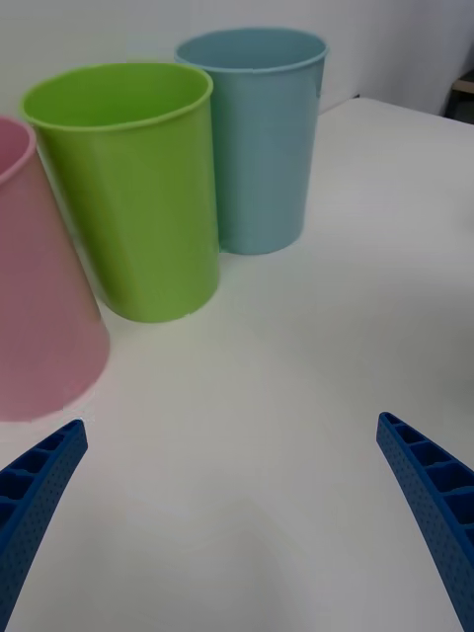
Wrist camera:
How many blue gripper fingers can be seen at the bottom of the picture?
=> Two fingers.
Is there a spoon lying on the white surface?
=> No, there is no spoon on the white surface.
Point <100, 544> — depth?
=> 29.8 cm
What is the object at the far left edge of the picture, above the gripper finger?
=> It is a pink cup-shaped container, partly cut off by the edge of the picture.
